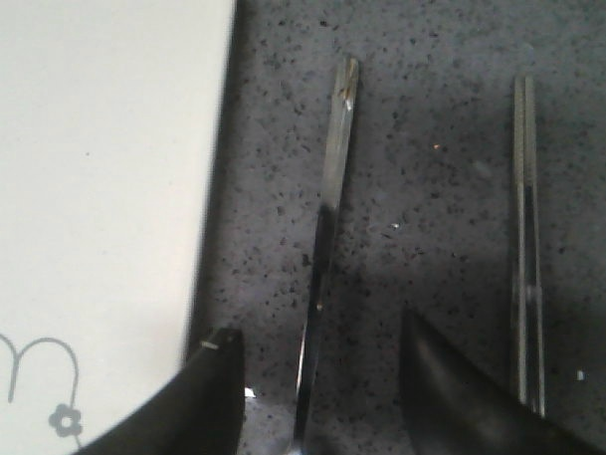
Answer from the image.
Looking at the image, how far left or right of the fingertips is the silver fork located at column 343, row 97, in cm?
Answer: 0.7 centimeters right
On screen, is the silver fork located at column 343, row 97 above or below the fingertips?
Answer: above
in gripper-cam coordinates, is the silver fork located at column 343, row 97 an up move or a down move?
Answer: up
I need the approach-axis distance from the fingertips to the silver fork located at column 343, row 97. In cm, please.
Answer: about 8.9 centimeters
